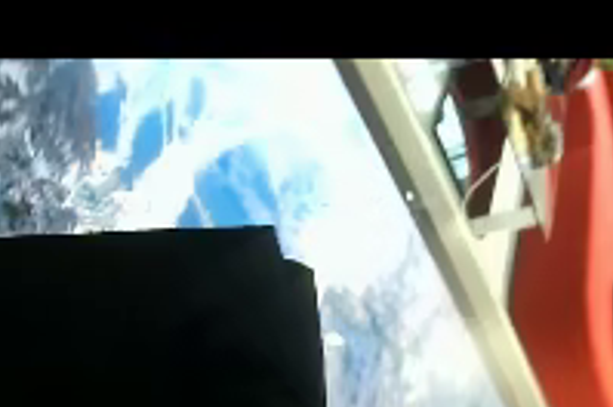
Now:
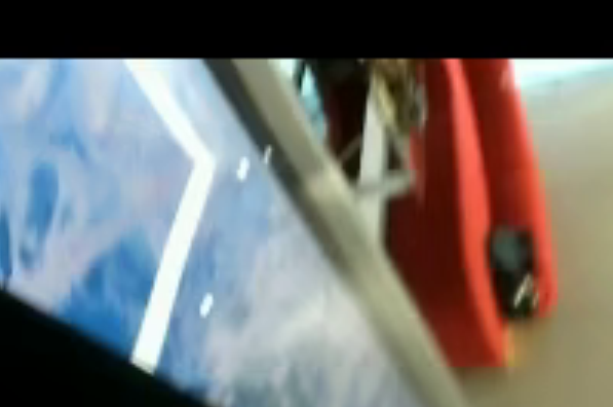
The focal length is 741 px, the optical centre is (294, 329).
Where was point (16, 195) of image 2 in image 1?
[172, 92]
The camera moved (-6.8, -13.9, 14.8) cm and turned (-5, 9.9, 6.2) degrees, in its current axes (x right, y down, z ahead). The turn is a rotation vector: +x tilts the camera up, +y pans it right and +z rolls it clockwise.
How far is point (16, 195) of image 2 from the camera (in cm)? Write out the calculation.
Match in image 1: (172, 92)
Lens distortion: small
Without the rotation = (172, 92) rotated by (5, -9.9, -6.2) degrees = (-2, 28)
Disparity in y = 28 − 195 = -167 px
Pixels from centre = 28 − 329 = -301 px
Depth = (focal length × move down − pixels from centre × move ahead) ÷ disparity = (741 × (-13.9) − (-301) × 14.8) ÷ (-167) = (-10299.9 − (-4454.8)) ÷ (-167) = -5845.1 ÷ (-167) = 35.0 cm
